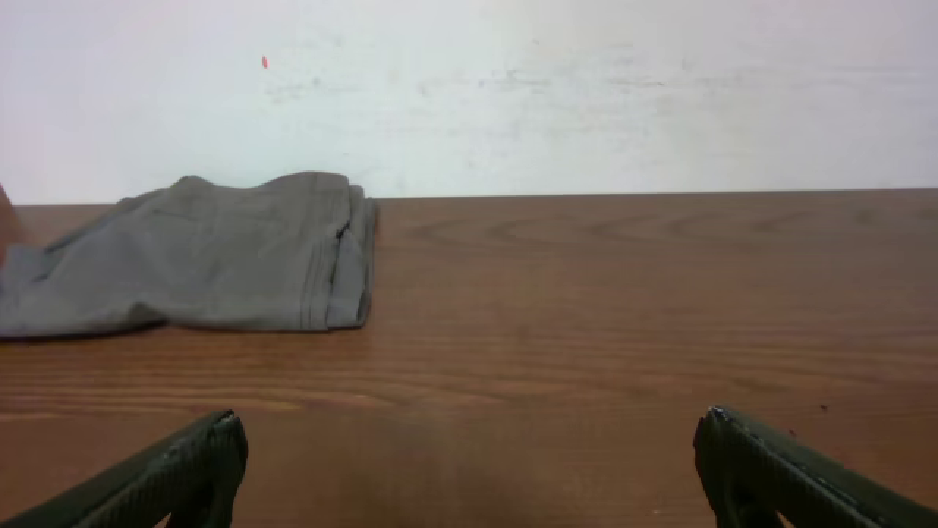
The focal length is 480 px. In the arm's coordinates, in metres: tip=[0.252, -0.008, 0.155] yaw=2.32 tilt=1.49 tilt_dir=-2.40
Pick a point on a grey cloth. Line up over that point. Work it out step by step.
Grey cloth: pixel (207, 255)
Going straight down, the gripper lands: below the picture
Offset right in the picture ~ -0.232 m
Offset up in the picture ~ 0.301 m
Picture right, in the arm's axes = (cos(yaw), sin(yaw)) = (cos(2.32), sin(2.32)) = (-0.681, 0.732)
Picture up, in the arm's axes = (-sin(yaw), cos(yaw)) = (-0.732, -0.681)
Move = offset right * picture right + offset up * picture up = -0.232 * (-0.681, 0.732) + 0.301 * (-0.732, -0.681) = (-0.062, -0.375) m
New position = tip + move = (0.252, -0.008) + (-0.062, -0.375) = (0.190, -0.383) m
Distance to move = sqrt((-0.062)**2 + (-0.375)**2) = 0.380 m
Lined up before the move (within 0.02 m)? 0.380 >= 0.02, so no
